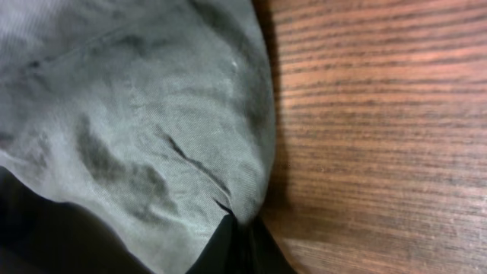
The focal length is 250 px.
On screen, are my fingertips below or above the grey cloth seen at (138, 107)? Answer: Below.
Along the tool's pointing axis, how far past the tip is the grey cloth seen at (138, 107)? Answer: 26 mm.
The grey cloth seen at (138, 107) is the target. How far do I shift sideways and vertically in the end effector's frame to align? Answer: 43 mm to the left, 39 mm up.
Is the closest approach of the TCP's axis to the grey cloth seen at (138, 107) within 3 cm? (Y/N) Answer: N.
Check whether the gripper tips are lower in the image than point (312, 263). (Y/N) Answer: N.
